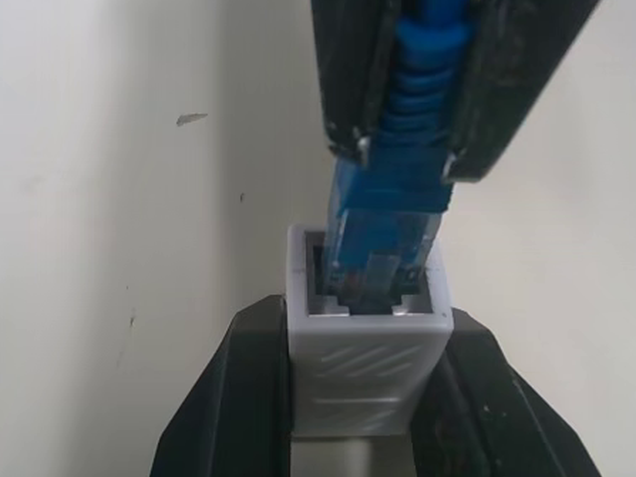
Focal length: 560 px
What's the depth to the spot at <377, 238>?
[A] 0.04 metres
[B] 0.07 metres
[B]

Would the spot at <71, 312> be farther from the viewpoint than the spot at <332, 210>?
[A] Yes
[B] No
[A]

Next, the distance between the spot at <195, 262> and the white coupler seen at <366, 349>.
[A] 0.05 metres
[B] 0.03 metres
[A]

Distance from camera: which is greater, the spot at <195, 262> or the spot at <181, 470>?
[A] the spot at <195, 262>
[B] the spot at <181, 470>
[A]

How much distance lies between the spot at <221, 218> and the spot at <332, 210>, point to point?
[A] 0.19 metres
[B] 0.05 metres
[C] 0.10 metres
[B]

